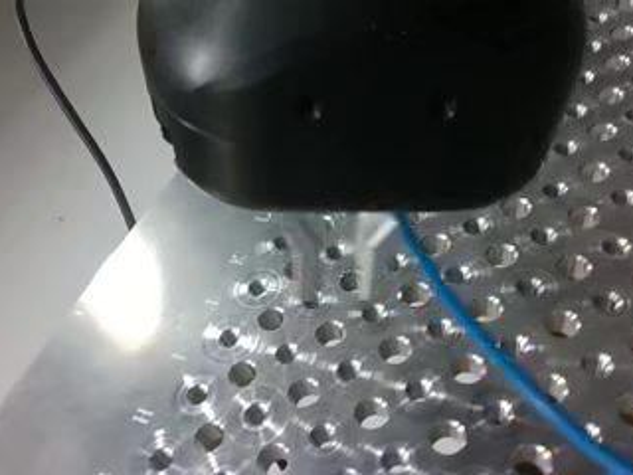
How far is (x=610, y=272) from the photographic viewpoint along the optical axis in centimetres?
17.3

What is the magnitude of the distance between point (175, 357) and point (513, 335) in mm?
100

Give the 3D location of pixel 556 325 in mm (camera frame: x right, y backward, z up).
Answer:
(65, -166, -24)

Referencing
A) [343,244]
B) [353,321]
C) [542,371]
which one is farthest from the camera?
[343,244]

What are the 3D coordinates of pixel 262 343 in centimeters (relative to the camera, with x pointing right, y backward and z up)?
(-1.7, -18.1, -3.2)

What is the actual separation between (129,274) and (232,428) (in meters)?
0.07

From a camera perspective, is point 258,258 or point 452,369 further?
point 258,258

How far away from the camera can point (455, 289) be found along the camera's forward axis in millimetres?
179

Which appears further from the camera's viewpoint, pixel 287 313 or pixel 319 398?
pixel 287 313

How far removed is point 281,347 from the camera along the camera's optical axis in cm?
17.8

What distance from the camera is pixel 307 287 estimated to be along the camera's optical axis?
19.1 cm

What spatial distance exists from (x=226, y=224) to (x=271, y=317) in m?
0.05

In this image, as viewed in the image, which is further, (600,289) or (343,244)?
(343,244)

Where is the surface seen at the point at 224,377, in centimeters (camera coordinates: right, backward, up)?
(-2.7, -17.6, -4.1)

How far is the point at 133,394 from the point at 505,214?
0.420 ft

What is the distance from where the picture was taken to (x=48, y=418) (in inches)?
6.98

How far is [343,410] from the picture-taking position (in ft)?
0.53

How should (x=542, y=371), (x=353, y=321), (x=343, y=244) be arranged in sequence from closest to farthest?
1. (x=542, y=371)
2. (x=353, y=321)
3. (x=343, y=244)

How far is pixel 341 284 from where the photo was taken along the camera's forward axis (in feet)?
0.62

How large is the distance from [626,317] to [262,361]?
0.10m

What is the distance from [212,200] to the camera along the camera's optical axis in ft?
0.75

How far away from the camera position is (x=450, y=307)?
0.577ft

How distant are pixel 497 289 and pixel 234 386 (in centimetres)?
8.2
